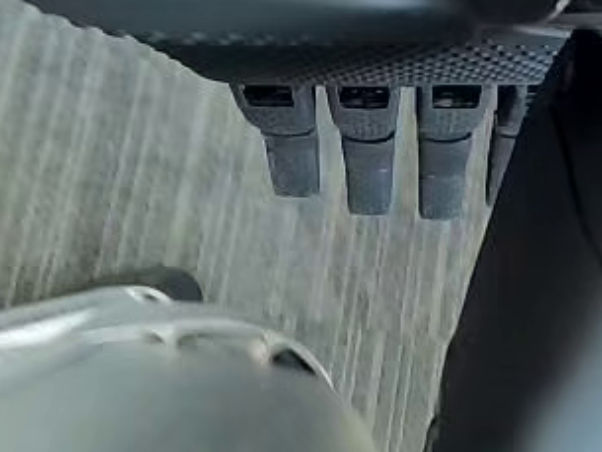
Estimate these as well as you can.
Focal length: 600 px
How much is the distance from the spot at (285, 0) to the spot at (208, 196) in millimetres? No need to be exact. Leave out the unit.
543
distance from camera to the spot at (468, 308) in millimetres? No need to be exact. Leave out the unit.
82
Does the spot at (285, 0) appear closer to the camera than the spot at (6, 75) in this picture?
Yes.
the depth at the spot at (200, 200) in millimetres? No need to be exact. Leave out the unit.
598
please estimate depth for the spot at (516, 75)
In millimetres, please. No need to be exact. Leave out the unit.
93
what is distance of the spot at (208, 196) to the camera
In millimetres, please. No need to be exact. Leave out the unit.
600
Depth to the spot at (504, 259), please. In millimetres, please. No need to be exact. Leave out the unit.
72
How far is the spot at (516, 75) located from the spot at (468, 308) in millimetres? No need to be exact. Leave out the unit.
40
